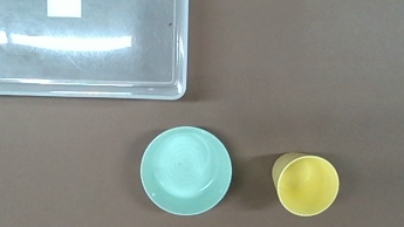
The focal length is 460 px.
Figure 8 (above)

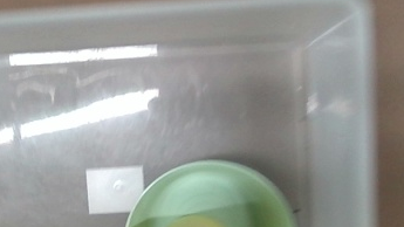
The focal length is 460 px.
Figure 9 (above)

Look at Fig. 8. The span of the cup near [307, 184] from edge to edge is 83 millimetres.
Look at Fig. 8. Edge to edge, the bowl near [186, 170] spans 125 millimetres.
